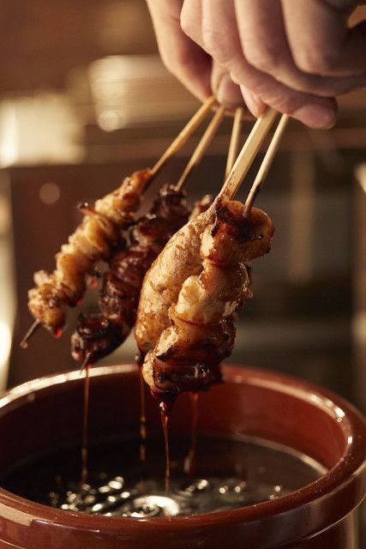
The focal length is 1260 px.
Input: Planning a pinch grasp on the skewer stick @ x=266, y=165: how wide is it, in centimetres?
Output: About 0.4 centimetres.
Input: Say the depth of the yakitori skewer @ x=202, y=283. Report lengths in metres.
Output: It's about 0.494 metres away.
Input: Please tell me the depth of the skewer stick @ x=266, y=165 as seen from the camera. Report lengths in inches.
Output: Maybe 18.9 inches.
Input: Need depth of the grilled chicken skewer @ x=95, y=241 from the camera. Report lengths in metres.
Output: Around 0.578 metres.
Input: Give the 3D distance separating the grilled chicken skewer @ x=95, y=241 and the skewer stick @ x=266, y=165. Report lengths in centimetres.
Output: About 12.5 centimetres apart.
